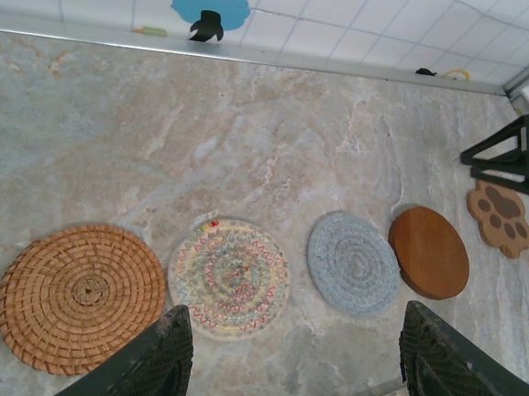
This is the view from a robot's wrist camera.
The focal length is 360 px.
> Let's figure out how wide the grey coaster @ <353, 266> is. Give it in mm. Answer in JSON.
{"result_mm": 106}
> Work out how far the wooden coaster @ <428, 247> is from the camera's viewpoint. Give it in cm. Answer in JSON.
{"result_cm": 41.1}
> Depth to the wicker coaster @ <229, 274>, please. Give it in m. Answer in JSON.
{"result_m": 0.309}
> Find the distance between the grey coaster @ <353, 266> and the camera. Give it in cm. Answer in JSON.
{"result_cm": 36.4}
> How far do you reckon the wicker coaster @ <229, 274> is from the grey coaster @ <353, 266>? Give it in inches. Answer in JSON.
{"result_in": 5.0}
